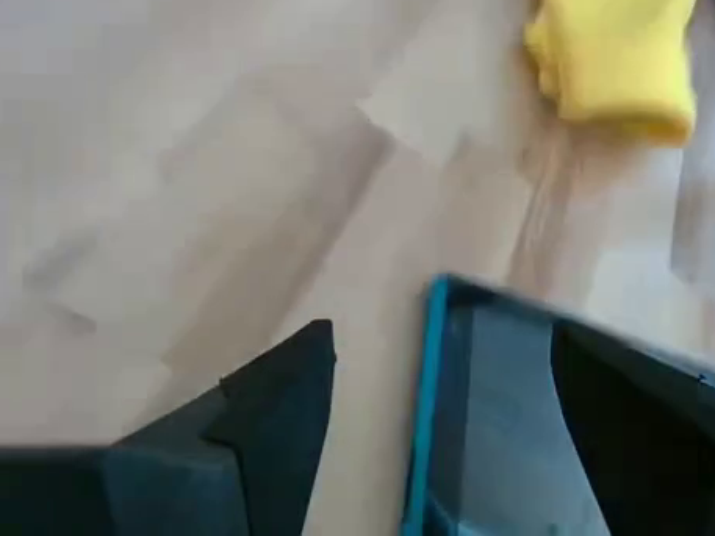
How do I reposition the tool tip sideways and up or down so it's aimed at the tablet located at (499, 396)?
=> Right: 2.7cm; down: 6.0cm
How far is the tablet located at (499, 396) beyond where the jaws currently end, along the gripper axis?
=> 6.9cm
